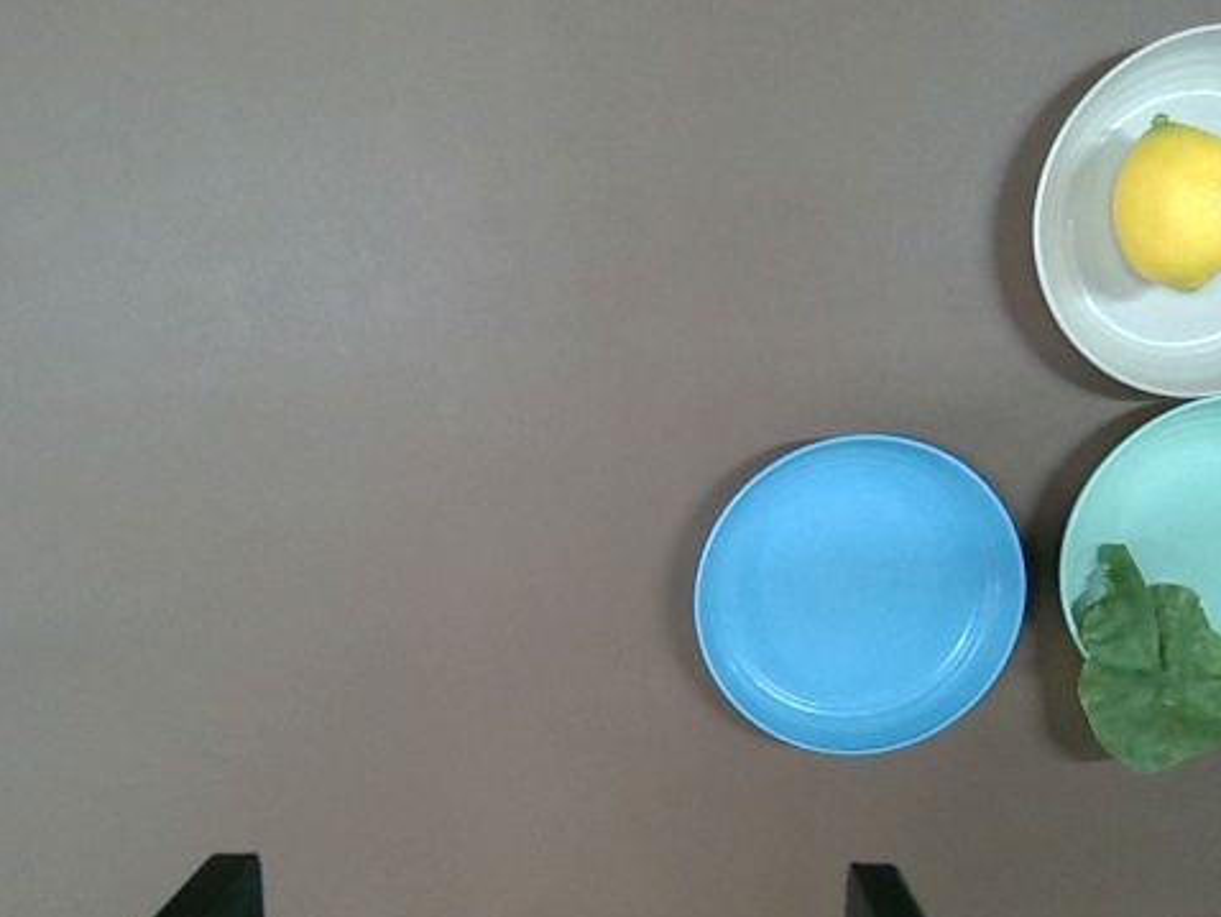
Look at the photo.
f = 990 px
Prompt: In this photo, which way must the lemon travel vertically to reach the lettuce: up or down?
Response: Down.

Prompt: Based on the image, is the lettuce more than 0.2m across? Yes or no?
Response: No.

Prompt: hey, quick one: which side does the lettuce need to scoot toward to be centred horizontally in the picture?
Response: Left.

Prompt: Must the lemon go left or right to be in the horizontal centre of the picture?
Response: Left.

